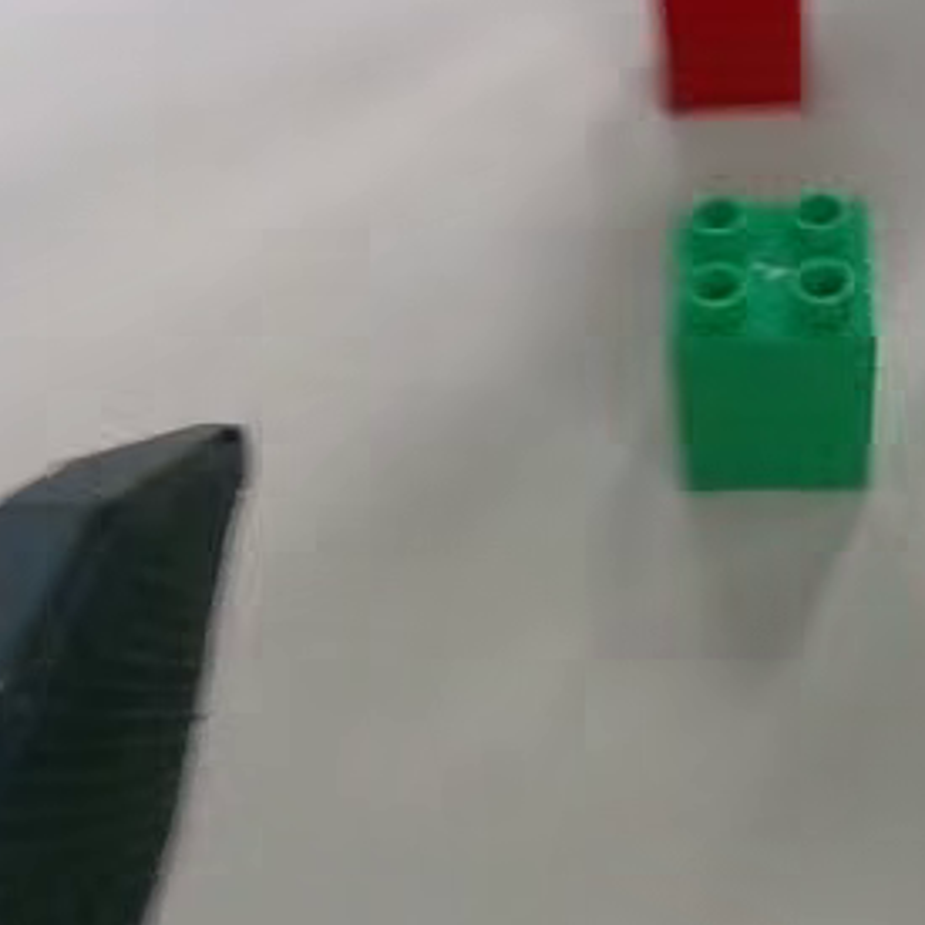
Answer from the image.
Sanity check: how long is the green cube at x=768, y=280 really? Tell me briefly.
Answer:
About 1.8 inches, I think.
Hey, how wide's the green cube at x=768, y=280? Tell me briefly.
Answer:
Looks like 1.2 inches.
